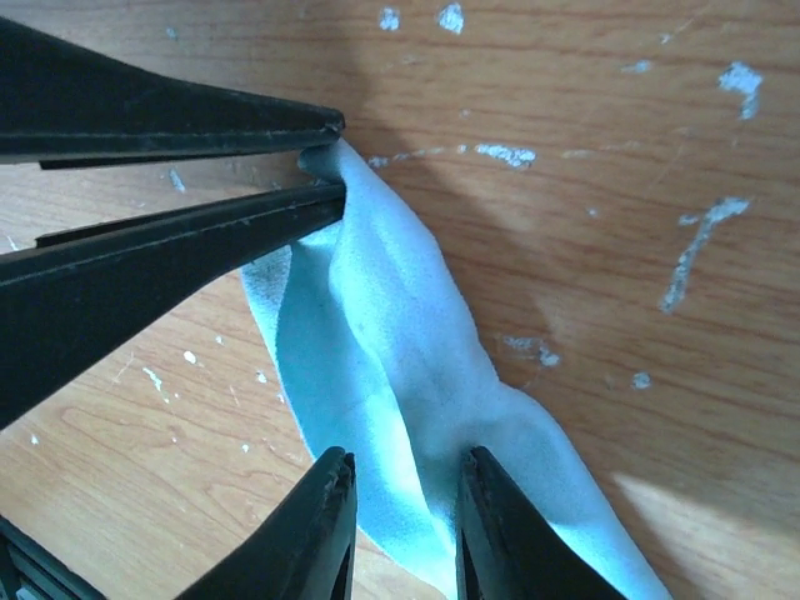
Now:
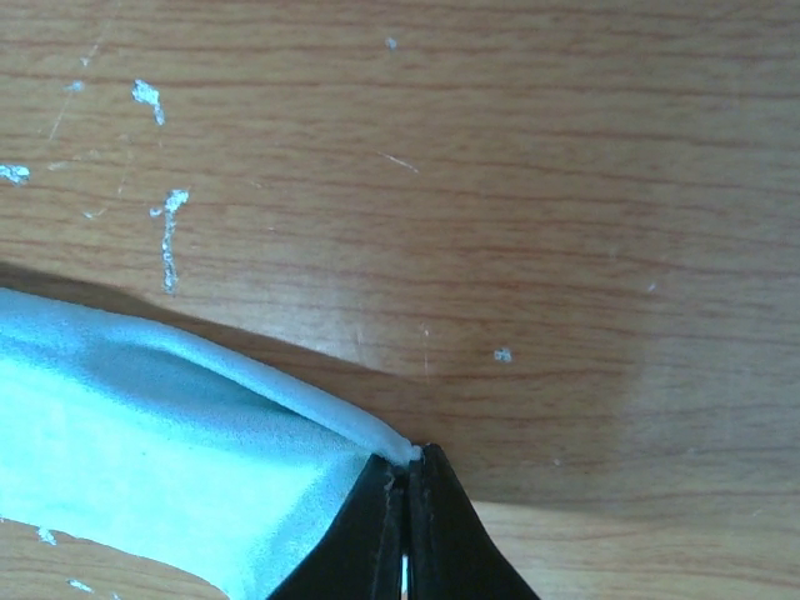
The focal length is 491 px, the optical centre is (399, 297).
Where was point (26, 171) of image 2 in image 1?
[532, 156]
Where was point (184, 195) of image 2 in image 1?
[741, 205]
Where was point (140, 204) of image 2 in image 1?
[671, 208]
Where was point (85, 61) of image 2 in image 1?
[666, 38]
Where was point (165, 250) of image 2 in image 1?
[681, 263]
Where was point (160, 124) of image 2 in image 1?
[746, 118]
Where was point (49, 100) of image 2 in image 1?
[595, 81]
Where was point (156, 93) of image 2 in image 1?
[758, 79]
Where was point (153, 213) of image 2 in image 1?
[684, 220]
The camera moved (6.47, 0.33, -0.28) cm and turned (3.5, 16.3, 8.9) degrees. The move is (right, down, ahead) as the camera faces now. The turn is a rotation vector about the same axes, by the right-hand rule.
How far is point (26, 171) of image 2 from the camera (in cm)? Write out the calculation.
In image 1: (532, 156)
Lens distortion: small
Corrected for the turn = (532, 156) rotated by (-3.5, -16.3, -8.9) degrees = (369, 184)
Parallax in x = 369 − 26 = 343 px
Pixels from centre = 369 − 399 = -30 px
Depth = (focal length × move right − pixels from centre × move ahead) ÷ parallax = (491 × 6.47 − (-30) × (-0.28)) ÷ 343 = (3176.77 − 8.4) ÷ 343 = 3168.37 ÷ 343 = 9.2 cm
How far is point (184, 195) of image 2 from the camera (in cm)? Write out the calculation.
In image 1: (741, 205)
Lens distortion: small
Corrected for the turn = (741, 205) rotated by (-3.5, -16.3, -8.9) degrees = (549, 211)
Parallax in x = 549 − 184 = 365 px
Pixels from centre = 549 − 399 = 150 px
Depth = (focal length × move right − pixels from centre × move ahead) ÷ parallax = (491 × 6.47 − 150 × (-0.28)) ÷ 365 = (3176.77 − (-42)) ÷ 365 = 3218.77 ÷ 365 = 8.8 cm
